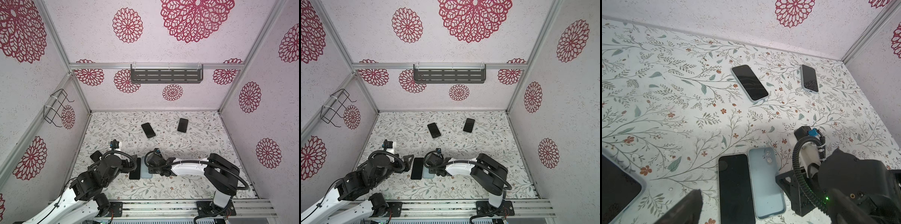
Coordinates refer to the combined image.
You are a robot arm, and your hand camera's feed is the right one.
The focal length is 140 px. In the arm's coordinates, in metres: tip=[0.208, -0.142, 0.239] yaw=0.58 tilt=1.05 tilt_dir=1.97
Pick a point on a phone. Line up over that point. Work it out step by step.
Phone: pixel (735, 192)
Spot straight below the gripper: (728, 206)
Offset right in the image ≈ 0.011 m
Offset up in the image ≈ 0.025 m
Image right, in the arm's axes = (cos(yaw), sin(yaw)) = (cos(0.58), sin(0.58)) = (0.836, 0.548)
Image up, in the arm's axes = (-sin(yaw), cos(yaw)) = (-0.548, 0.836)
Move = offset right × image right + offset up × image up = 0.011 × (0.836, 0.548) + 0.025 × (-0.548, 0.836) = (-0.005, 0.027) m
Goal = tip + move = (0.208, -0.142) + (-0.005, 0.027) = (0.203, -0.115) m
Length of the move = √((-0.005)² + 0.027²) = 0.027 m
Lined up before the move (within 0.02 m)? 0.027 ≥ 0.02, so no
